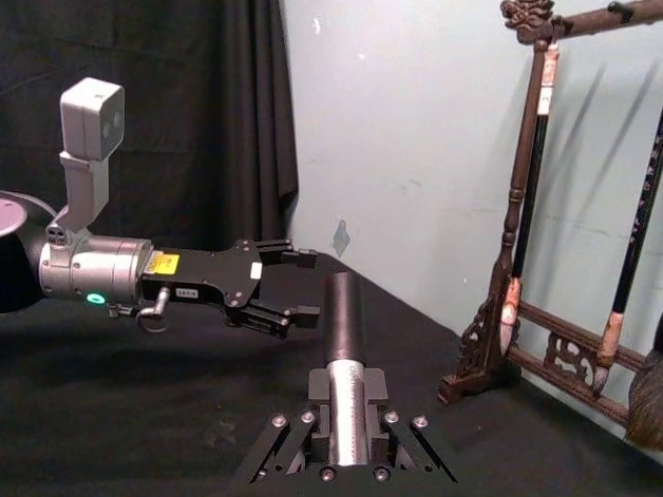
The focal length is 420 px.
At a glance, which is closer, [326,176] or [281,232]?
[326,176]

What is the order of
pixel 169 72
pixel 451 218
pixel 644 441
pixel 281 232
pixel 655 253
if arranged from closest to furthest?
pixel 644 441
pixel 655 253
pixel 451 218
pixel 169 72
pixel 281 232

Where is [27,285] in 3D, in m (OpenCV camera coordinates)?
(-0.242, 0.029, 0.325)

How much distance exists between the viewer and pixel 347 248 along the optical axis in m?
0.81

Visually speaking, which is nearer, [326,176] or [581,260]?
[581,260]

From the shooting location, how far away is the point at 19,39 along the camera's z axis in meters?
0.71

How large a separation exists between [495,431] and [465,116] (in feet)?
1.15

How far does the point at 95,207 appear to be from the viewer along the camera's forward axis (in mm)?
300

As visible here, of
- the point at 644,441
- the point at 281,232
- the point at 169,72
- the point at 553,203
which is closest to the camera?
the point at 644,441

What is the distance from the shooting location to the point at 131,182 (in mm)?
866

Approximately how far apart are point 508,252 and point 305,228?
0.65m

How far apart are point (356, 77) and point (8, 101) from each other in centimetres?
61.4

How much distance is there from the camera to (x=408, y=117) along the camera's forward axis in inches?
23.77

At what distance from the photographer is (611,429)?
372 millimetres

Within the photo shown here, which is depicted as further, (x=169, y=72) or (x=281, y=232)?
(x=281, y=232)

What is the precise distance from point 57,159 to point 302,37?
21.81 inches

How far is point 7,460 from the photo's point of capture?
0.31 meters

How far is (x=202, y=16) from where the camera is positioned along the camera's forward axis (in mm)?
868

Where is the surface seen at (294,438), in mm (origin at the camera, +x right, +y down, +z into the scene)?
(-12, 59, 129)

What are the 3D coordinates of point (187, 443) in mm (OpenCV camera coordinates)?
(-119, 161, 339)

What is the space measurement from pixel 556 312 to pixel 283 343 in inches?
11.93

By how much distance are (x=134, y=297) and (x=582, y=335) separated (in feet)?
1.18

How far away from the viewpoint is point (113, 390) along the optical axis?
40.2cm
